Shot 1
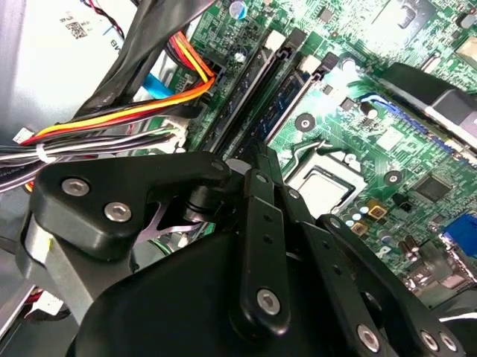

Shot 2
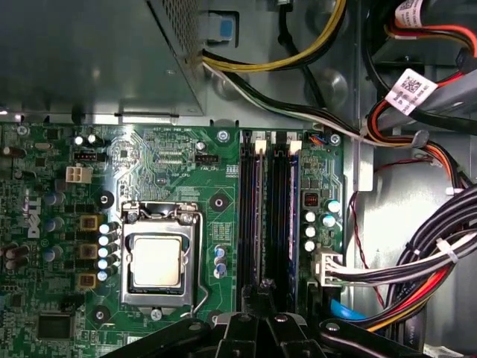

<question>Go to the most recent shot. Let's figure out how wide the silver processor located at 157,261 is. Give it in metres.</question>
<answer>about 0.031 m</answer>
